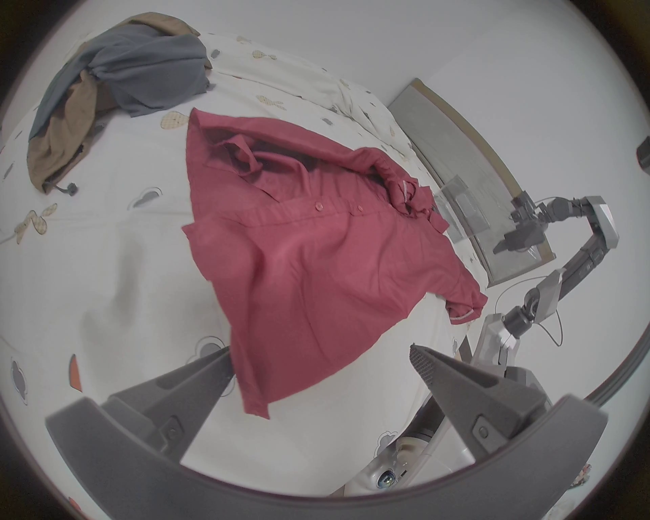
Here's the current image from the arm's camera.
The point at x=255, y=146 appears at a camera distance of 19.1 cm.
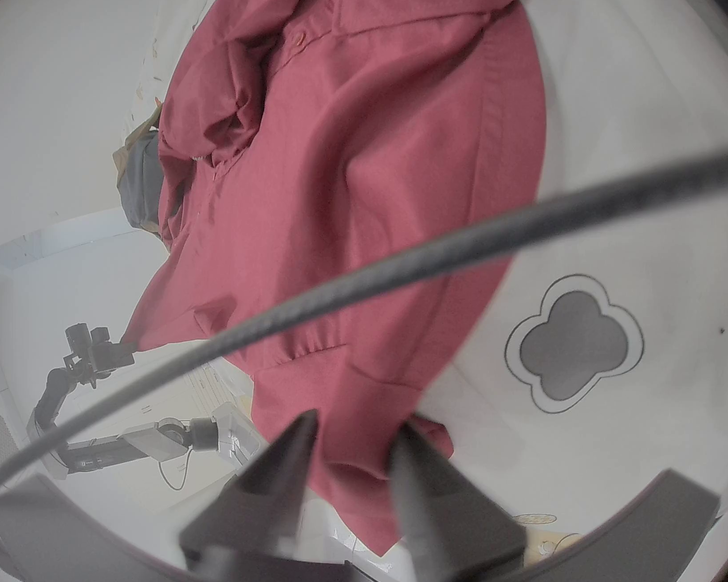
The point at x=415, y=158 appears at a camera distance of 7.2 cm.
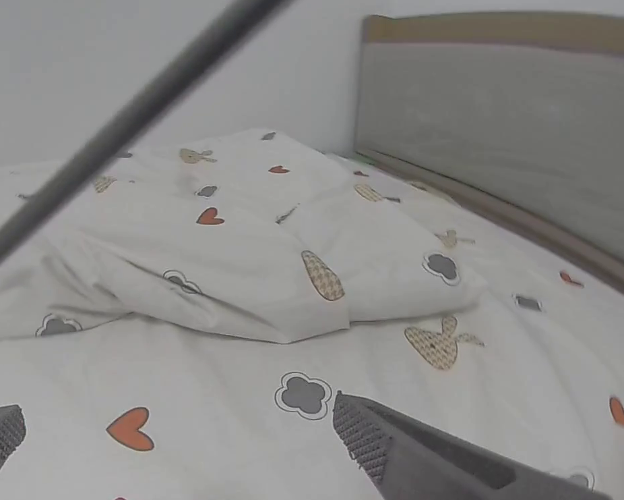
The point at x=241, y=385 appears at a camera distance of 28.0 cm.
